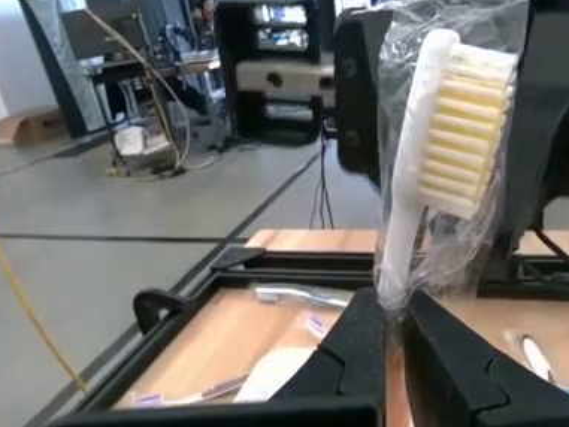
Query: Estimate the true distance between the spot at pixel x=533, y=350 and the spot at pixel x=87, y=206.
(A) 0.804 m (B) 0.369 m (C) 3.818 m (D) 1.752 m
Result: (C)
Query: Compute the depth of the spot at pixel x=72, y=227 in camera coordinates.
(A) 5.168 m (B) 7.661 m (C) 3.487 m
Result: (C)
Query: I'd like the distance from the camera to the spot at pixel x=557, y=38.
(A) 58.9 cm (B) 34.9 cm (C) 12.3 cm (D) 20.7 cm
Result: (C)
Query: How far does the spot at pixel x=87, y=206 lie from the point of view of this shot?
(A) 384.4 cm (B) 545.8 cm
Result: (A)
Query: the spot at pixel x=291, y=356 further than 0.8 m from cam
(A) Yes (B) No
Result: (B)
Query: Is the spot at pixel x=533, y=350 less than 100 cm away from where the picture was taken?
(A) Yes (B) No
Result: (A)
